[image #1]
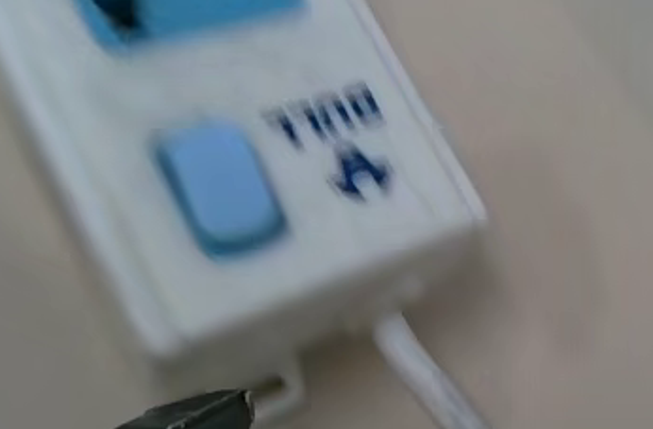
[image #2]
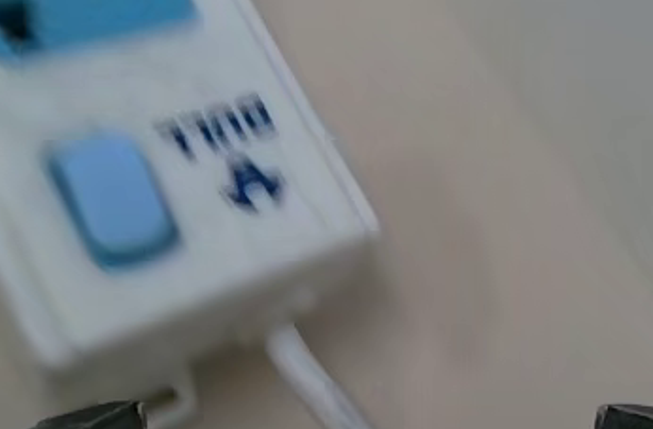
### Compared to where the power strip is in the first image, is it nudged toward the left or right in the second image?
left

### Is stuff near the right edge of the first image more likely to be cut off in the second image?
no

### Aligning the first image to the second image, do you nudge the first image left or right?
left

